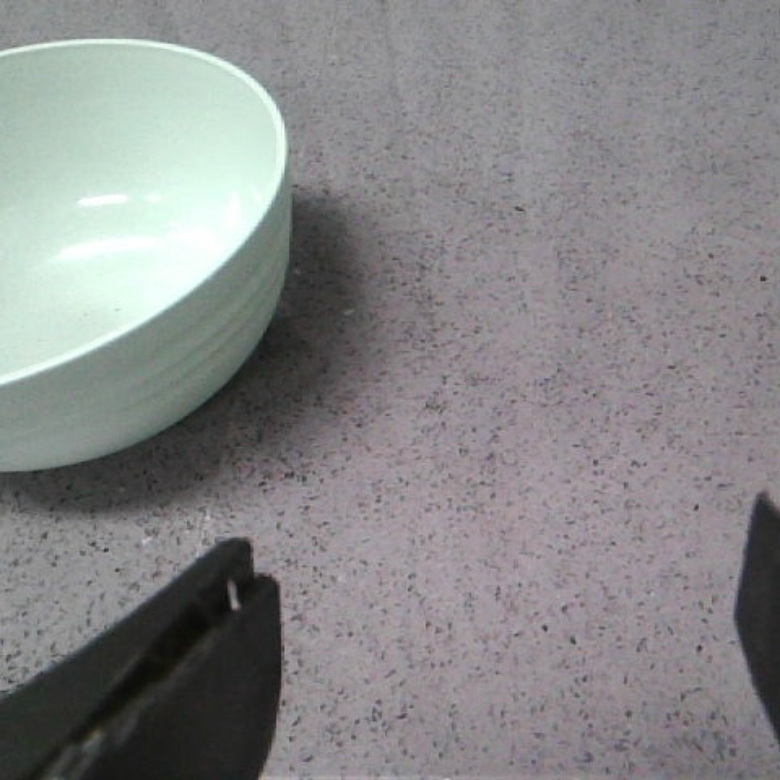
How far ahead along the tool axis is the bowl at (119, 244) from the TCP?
~27.9 cm

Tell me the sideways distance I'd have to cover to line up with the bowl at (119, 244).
17.9 cm to the left

